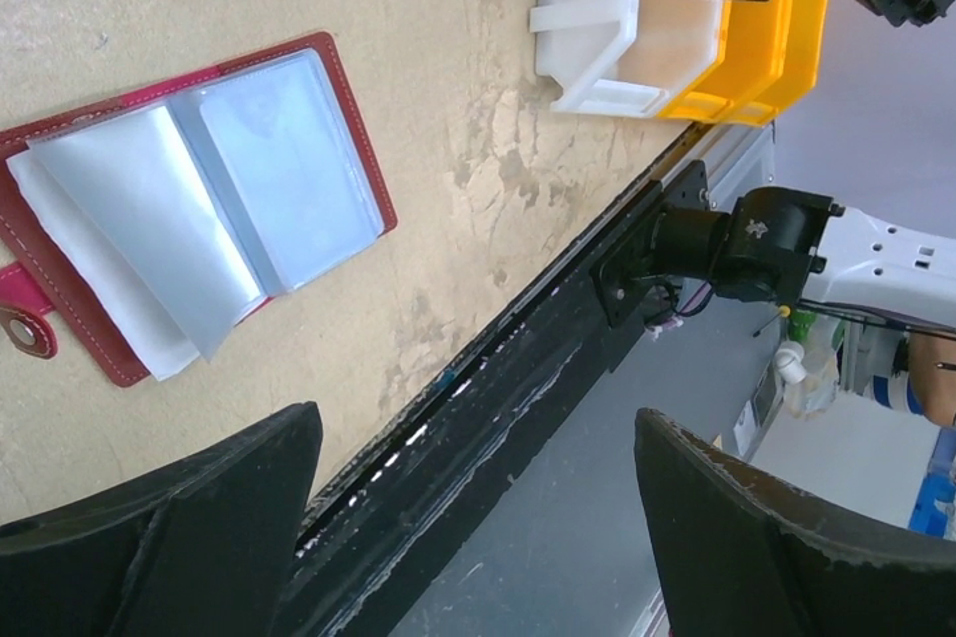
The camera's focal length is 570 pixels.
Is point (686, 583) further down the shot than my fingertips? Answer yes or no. yes
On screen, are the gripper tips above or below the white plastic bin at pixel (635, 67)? below
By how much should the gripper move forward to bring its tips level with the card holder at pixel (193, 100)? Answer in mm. ~143 millimetres
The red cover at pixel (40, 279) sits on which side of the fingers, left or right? left
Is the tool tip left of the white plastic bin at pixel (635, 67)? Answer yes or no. yes
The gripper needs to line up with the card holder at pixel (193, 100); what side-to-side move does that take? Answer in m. left by 0.120 metres
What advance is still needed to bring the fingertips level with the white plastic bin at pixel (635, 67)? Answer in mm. ~359 millimetres
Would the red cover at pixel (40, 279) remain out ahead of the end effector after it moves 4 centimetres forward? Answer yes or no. yes
